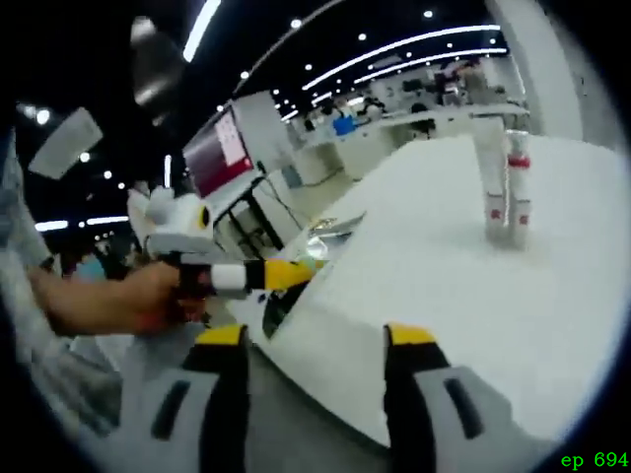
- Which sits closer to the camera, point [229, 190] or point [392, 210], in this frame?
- Point [392, 210]
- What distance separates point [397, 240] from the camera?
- 36.0 cm
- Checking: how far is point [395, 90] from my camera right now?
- 426.9 cm
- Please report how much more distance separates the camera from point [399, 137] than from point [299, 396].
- 250.1 cm
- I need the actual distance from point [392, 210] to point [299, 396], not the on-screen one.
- 41.7 cm
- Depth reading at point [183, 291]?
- 16.9 cm
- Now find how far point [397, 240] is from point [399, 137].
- 298.0 cm
